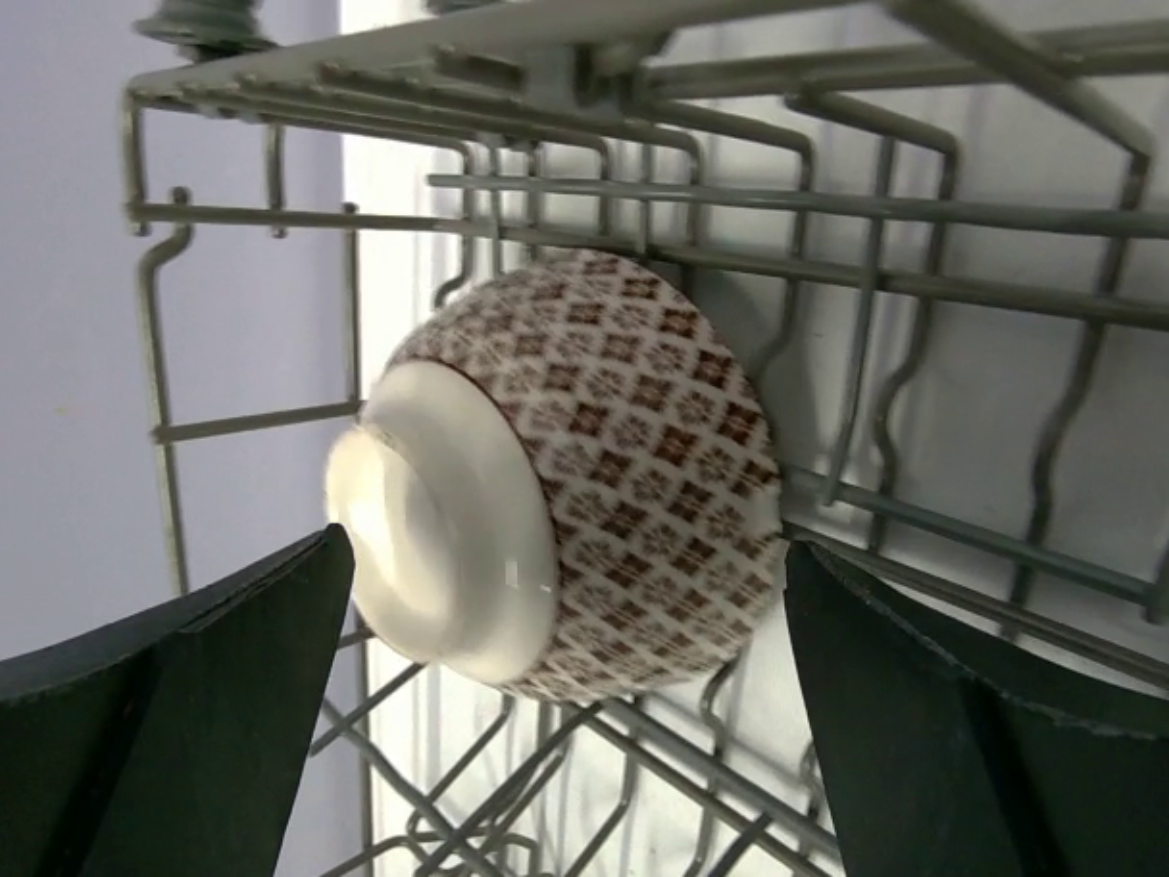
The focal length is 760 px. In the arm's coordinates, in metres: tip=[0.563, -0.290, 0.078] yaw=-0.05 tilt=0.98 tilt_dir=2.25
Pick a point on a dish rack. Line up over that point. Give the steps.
Dish rack: at (487, 75)
Where the gripper would land: (567, 555)
Error right in the picture ≈ 0.022 m (measured parallel to the ground, though from here the point appears left of the landing spot)
Error up in the picture ≈ 0.077 m
Picture right, in the arm's axes = (cos(yaw), sin(yaw)) = (cos(-0.05), sin(-0.05)) = (0.999, -0.050)
Picture up, in the arm's axes = (-sin(yaw), cos(yaw)) = (0.050, 0.999)
Move = error right × picture right + error up × picture up = 0.022 × (0.999, -0.050) + 0.077 × (0.050, 0.999) = (0.026, 0.076) m
New position = tip + move = (0.563, -0.290) + (0.026, 0.076) = (0.589, -0.214) m
Length of the move = √(0.026² + 0.076²) = 0.080 m
Lined up to begin with (within 0.02 m)? 0.080 ≥ 0.02, so no
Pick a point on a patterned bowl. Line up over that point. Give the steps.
Patterned bowl: at (554, 476)
Where the gripper would land: (567, 555)
Error right in the picture ≈ 0.000 m
Error up in the picture ≈ 0.017 m
Picture right, in the arm's axes = (cos(yaw), sin(yaw)) = (cos(-0.05), sin(-0.05)) = (0.999, -0.050)
Picture up, in the arm's axes = (-sin(yaw), cos(yaw)) = (0.050, 0.999)
Move = error right × picture right + error up × picture up = 0.000 × (0.999, -0.050) + 0.017 × (0.050, 0.999) = (0.001, 0.017) m
New position = tip + move = (0.563, -0.290) + (0.001, 0.017) = (0.564, -0.273) m
Length of the move = √(0.001² + 0.017²) = 0.017 m
Lined up to begin with (within 0.02 m)? 0.017 < 0.02, so yes
